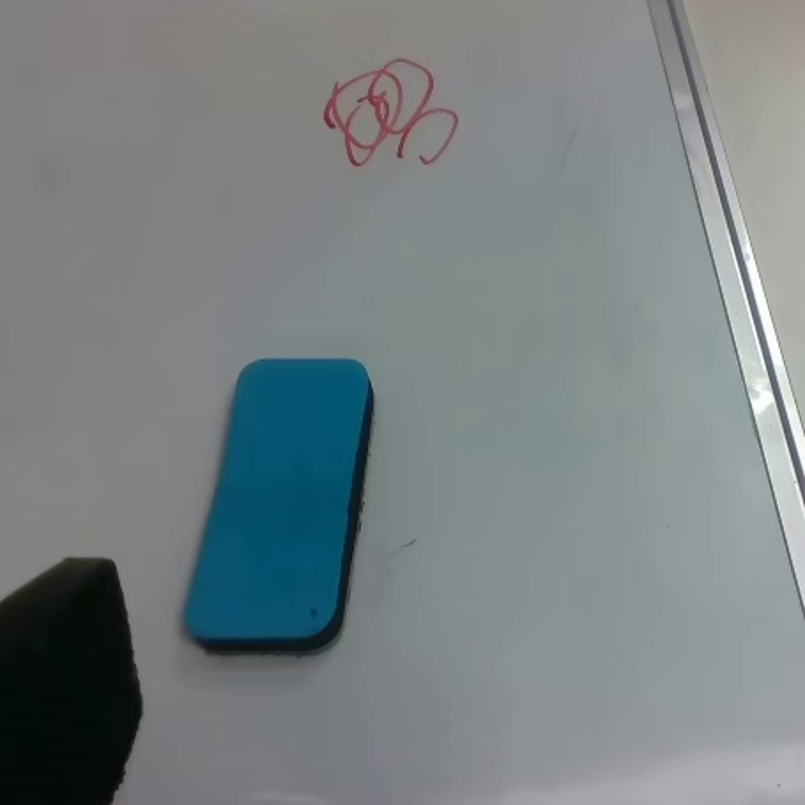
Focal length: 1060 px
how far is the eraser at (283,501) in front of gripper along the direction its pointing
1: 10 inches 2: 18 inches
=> 1
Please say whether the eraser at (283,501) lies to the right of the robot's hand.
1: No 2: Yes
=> 1
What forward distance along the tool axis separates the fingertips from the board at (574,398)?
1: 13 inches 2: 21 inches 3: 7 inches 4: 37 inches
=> 1
